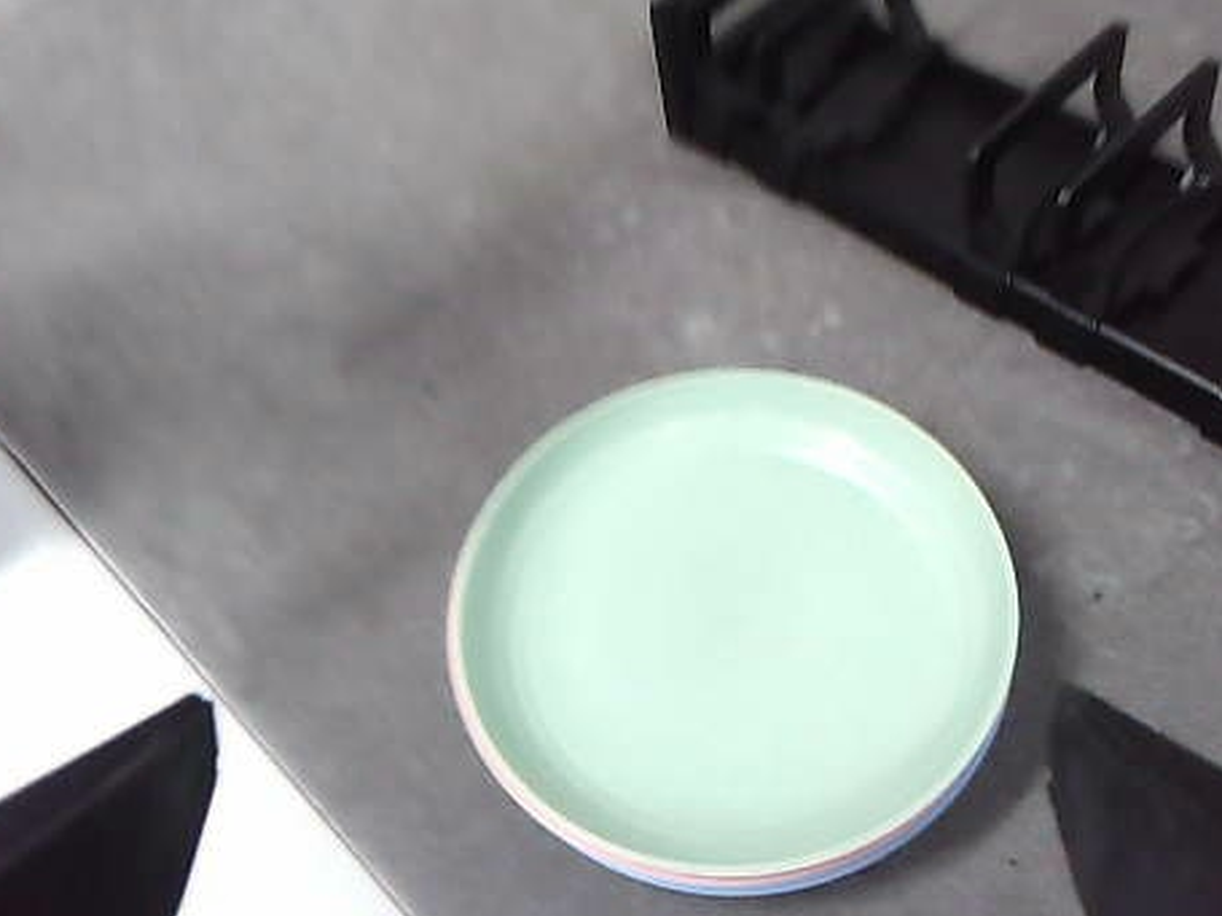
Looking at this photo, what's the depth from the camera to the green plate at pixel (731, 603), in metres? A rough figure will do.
Depth: 0.46 m.
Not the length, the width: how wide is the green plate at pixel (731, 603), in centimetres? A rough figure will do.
My estimate is 20 cm.
